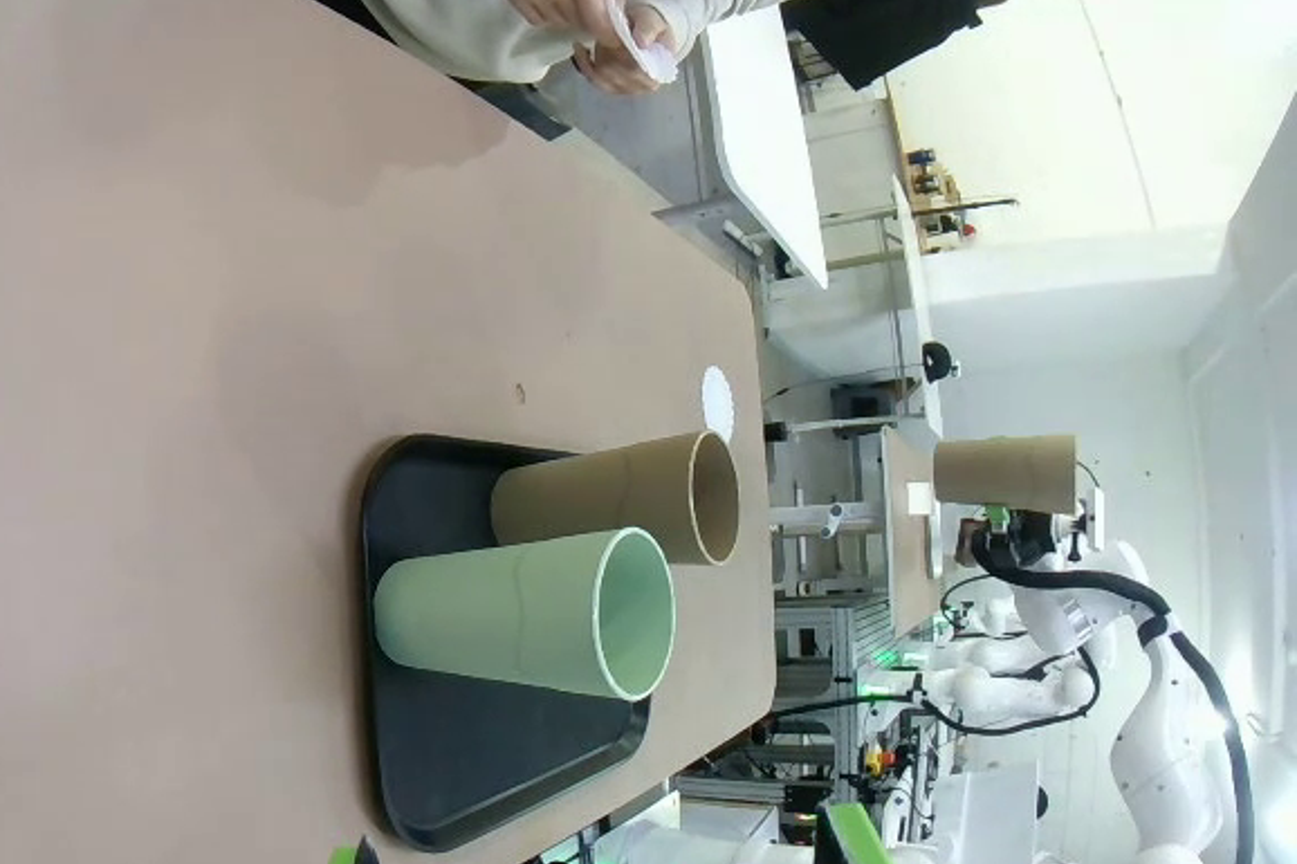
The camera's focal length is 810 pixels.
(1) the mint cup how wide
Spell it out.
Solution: Seven centimetres.
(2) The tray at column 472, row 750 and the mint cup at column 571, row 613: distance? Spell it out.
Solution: Twenty centimetres.
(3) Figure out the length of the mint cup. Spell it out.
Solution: Seventeen centimetres.
